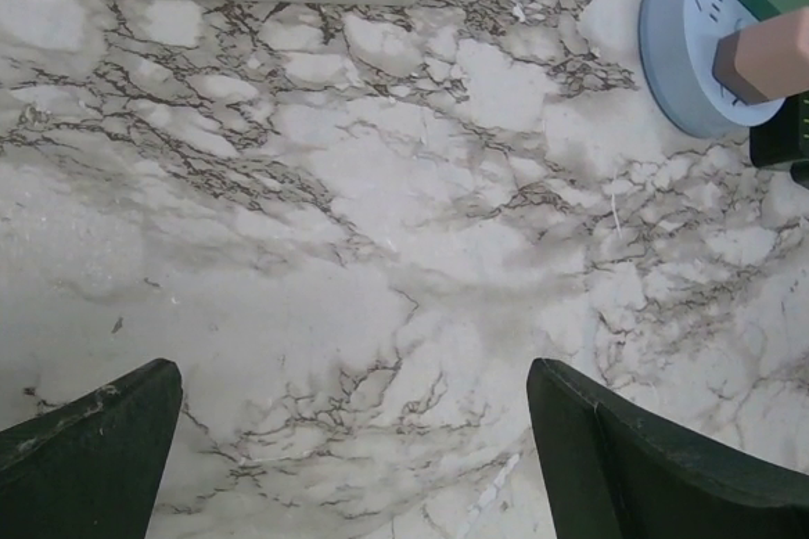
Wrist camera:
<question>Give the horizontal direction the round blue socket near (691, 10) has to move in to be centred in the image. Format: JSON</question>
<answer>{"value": "left"}</answer>
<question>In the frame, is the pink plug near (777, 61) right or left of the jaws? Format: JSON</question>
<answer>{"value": "right"}</answer>
